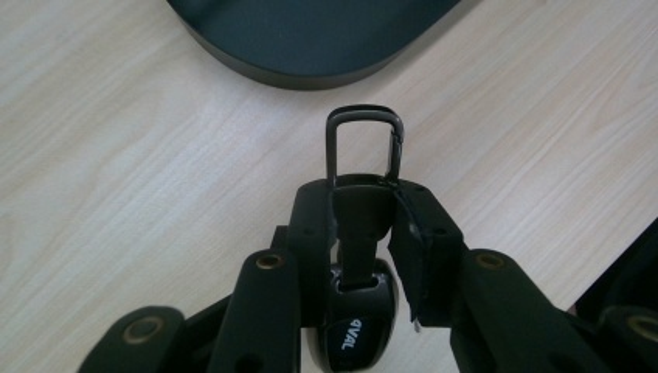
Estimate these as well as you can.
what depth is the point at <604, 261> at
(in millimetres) 209 mm
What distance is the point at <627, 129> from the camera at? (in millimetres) 208 mm
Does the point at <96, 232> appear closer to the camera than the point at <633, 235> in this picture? Yes
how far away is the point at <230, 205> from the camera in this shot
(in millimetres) 179 mm
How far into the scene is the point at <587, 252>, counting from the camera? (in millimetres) 207 mm
